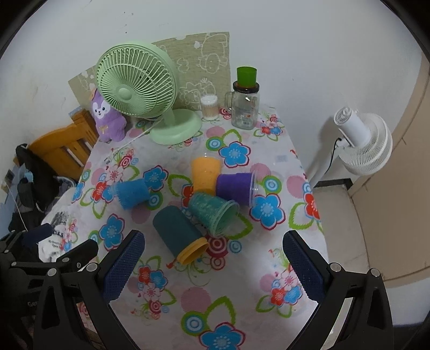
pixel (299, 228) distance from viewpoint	12.3 inches
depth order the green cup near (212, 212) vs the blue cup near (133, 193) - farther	the blue cup
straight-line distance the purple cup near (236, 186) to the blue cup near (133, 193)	8.8 inches
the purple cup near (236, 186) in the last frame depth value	12.3 inches
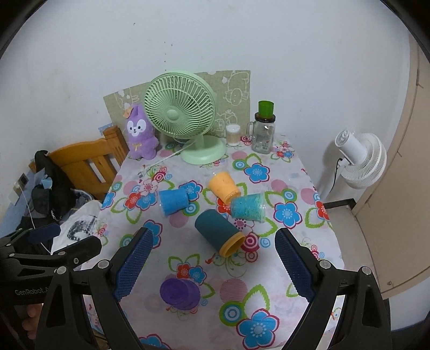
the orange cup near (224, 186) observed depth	16.6 inches
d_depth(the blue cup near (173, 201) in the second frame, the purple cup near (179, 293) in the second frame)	7.0 inches
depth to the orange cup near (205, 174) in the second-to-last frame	13.4 inches
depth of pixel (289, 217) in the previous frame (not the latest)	12.8 inches
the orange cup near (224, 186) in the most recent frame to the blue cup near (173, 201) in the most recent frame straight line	5.3 inches
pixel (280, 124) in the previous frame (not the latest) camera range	19.3 inches
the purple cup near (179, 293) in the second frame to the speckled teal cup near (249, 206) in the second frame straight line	9.3 inches
